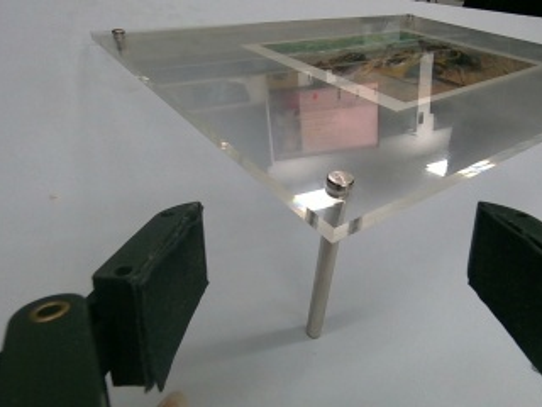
Checking: how far is pixel (532,185) from my camera right now? Use cm. Answer in a sentence.
Answer: Looking through the camera, pixel (532,185) is about 23.9 cm away.
is pixel (60,200) nearer to camera compared to the small screw cap near (341,182)
Write 1 for yes and 0 for no.
Answer: 0
Measure the small screw cap near (341,182) to pixel (60,129), straight line. Use cm. Answer in a sentence.
Answer: distance from the small screw cap near (341,182) to pixel (60,129) is roughly 16.3 cm
How far away from the viewer does pixel (180,390) sit? Use cm. Answer in a sentence.
Answer: The range from the camera to pixel (180,390) is 12.5 cm.
